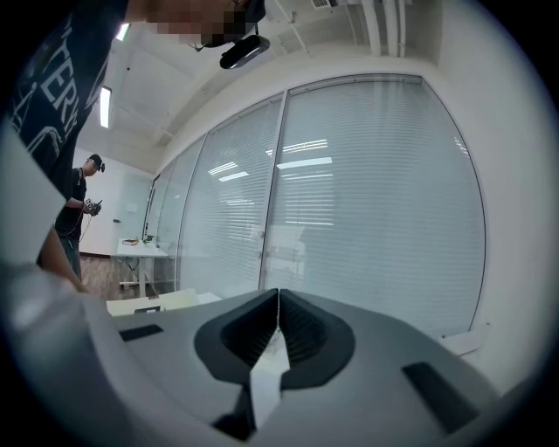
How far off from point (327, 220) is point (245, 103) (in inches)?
54.18

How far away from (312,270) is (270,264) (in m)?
0.217

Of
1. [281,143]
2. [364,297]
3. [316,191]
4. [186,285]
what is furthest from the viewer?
[186,285]

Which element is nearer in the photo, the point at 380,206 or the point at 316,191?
the point at 380,206

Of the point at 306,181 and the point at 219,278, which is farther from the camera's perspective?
the point at 219,278

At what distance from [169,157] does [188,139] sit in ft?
2.956

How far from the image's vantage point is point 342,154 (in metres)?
0.568

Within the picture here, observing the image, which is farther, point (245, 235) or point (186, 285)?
point (186, 285)

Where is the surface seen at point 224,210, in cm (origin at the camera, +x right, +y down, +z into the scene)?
(-39.0, -8.0, 87.9)

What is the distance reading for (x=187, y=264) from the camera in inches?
40.69

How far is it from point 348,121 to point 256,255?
2.940 feet

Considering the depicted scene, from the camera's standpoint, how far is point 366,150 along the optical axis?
1.688ft

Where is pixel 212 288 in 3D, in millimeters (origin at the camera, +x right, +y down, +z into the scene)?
(-481, 474, 828)

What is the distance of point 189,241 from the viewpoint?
1060 mm

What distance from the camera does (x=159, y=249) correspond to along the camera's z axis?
1317 millimetres

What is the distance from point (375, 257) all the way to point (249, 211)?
2.204 feet

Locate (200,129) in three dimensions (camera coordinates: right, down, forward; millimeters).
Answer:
(-1108, -1295, 1454)

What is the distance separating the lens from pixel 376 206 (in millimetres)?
471

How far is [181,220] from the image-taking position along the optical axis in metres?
1.188

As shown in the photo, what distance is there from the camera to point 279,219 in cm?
67.2

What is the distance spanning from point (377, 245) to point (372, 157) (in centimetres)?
39.5

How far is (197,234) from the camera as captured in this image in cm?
100.0

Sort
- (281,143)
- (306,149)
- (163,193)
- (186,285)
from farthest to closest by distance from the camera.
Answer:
1. (163,193)
2. (186,285)
3. (281,143)
4. (306,149)
